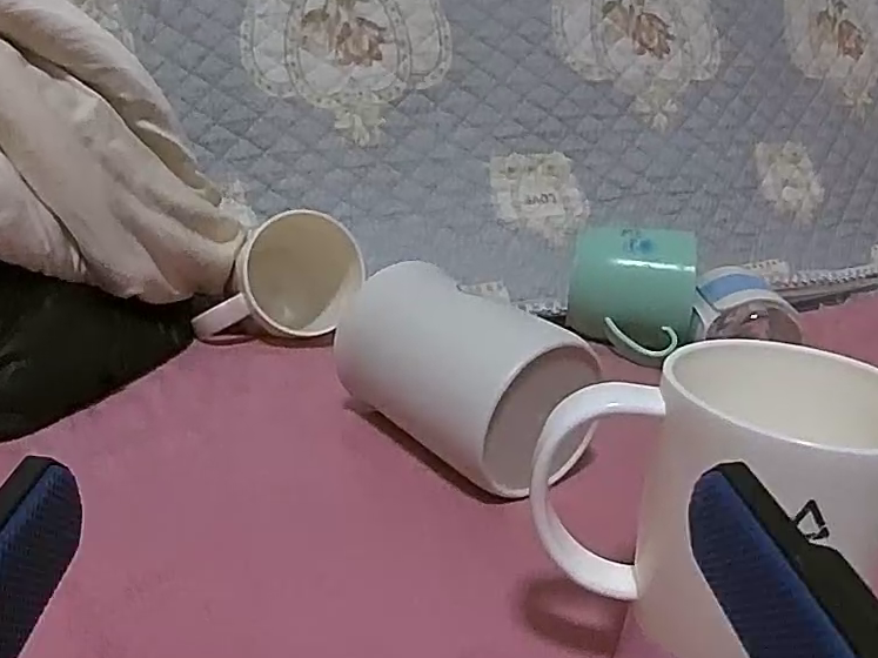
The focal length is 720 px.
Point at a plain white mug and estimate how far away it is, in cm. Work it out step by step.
Location: (455, 376)
Edges: (411, 438), (501, 302)
Size in pixels = √((501 − 411)² + (438 − 302)²) = 163 px
True size ≈ 7.3 cm
Depth = focal length × true size ÷ size in pixels = 720 × 7.3 ÷ 163 = 32.2 cm
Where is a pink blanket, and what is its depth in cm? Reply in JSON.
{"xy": [267, 646], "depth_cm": 19.9}
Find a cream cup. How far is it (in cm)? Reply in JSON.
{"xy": [290, 276], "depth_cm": 48.1}
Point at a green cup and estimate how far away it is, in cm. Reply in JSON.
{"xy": [631, 282], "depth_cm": 47.9}
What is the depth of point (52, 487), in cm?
9.8
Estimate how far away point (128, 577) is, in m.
0.225
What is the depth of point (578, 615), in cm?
21.7
